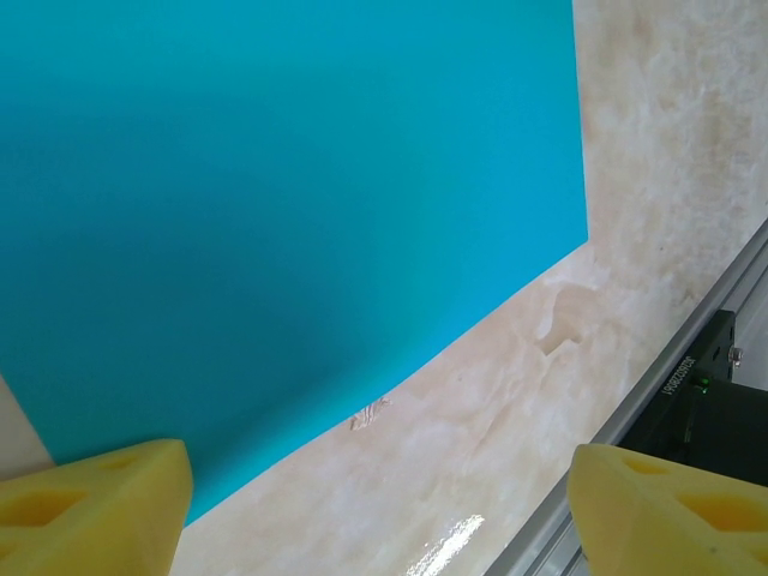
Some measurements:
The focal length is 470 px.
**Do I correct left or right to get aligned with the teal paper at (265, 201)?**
left

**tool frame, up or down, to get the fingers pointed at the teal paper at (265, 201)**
up

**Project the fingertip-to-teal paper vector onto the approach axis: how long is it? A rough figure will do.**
3 cm

